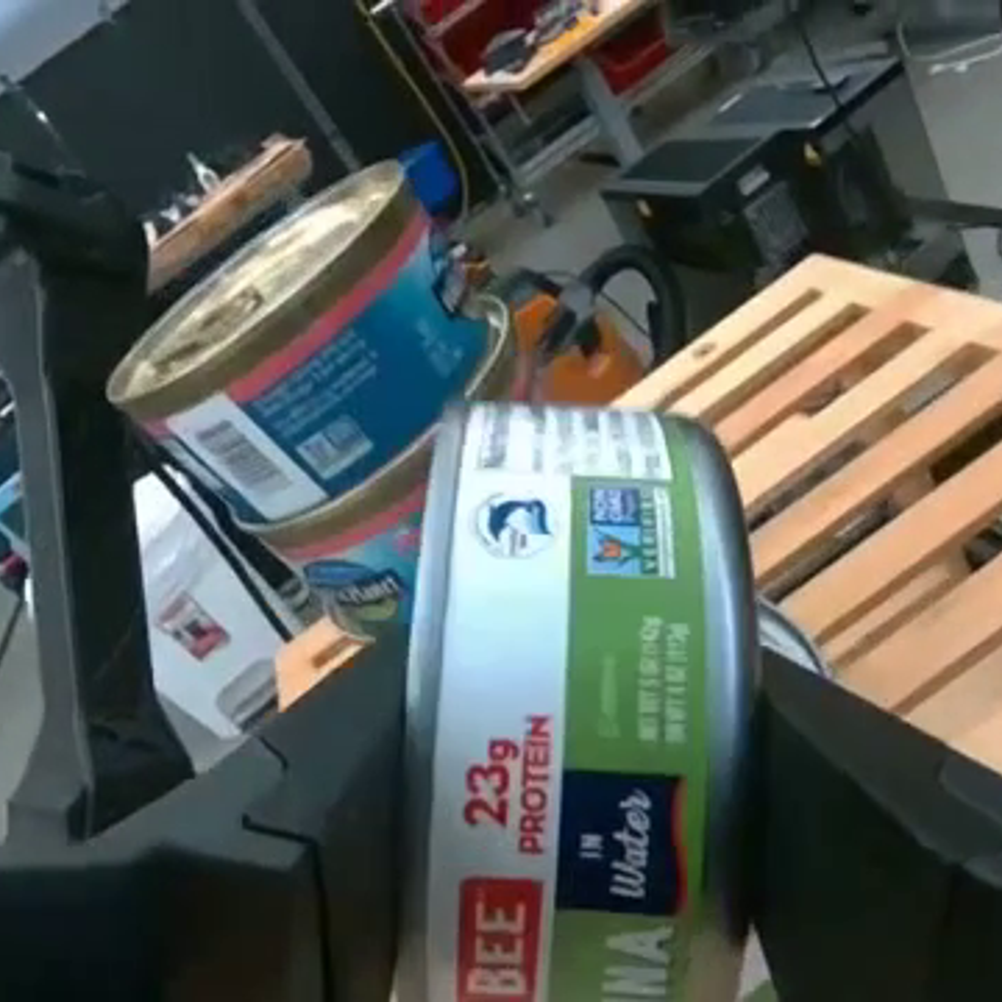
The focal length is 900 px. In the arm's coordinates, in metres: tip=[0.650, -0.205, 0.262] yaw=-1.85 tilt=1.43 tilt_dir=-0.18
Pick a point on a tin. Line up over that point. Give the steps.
Tin: at (583, 666)
Spot straight below the gripper: (581, 658)
Offset right in the image ≈ 0.007 m
Offset up in the image ≈ -0.021 m
Image right, in the arm's axes = (cos(yaw), sin(yaw)) = (cos(-1.85), sin(-1.85)) = (-0.276, -0.961)
Image up, in the arm's axes = (-sin(yaw), cos(yaw)) = (0.961, -0.276)
Move = offset right × image right + offset up × image up = 0.007 × (-0.276, -0.961) + (-0.021) × (0.961, -0.276) = (-0.022, -0.001) m
Target = tip + move = (0.650, -0.205) + (-0.022, -0.001) = (0.628, -0.206) m
Distance to move = √((-0.022)² + (-0.001)²) = 0.022 m
Lined up to begin with (within 0.02 m)? 0.022 ≥ 0.02, so no
